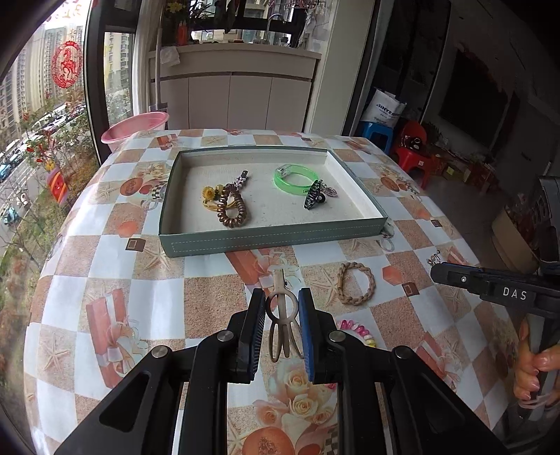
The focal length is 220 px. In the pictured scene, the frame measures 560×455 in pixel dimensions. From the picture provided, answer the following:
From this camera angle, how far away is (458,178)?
2.20 meters

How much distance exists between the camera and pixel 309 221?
0.29 meters

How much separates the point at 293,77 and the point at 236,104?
1.492ft

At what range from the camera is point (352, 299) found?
0.702ft

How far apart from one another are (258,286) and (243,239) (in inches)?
2.06

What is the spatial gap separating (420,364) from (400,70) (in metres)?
2.29

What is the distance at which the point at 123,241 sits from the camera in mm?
216

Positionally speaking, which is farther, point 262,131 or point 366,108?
point 366,108

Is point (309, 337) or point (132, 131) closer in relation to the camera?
point (309, 337)

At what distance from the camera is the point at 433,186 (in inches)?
75.89

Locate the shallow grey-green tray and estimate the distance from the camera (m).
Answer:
(265,240), 0.241 m

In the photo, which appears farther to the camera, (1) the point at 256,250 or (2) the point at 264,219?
(2) the point at 264,219

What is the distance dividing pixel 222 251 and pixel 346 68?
60.25 inches

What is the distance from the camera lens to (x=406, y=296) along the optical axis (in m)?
0.23

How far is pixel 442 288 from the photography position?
247 mm

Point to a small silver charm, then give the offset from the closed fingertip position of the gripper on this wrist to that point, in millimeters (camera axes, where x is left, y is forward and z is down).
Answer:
(330,191), offset (-79, 213, -113)

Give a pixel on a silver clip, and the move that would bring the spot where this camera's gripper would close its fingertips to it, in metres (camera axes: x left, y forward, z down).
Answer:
(241, 182), offset (0.062, 0.186, -0.121)

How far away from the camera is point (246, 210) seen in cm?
28.7

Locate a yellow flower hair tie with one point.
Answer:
(209, 197)

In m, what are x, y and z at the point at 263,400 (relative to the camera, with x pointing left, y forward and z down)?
(0.016, 0.141, 0.132)

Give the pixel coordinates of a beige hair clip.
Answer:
[280,315]

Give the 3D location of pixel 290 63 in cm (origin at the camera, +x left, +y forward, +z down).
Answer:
(-5.3, 111.1, -119.3)

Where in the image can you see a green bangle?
(296, 178)
